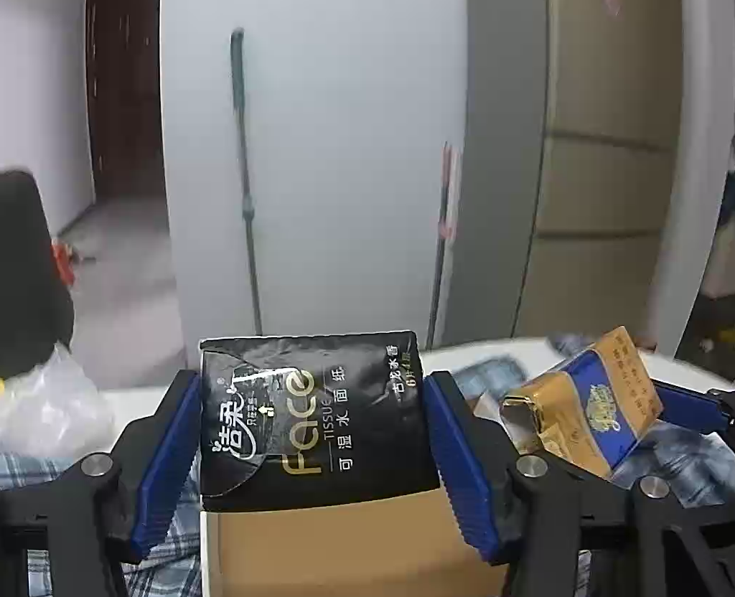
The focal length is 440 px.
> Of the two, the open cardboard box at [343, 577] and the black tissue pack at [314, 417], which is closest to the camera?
black tissue pack
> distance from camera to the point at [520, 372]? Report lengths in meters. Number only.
0.490
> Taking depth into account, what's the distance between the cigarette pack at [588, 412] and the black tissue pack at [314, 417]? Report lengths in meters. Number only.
0.122
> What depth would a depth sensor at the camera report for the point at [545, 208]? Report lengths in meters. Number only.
1.000
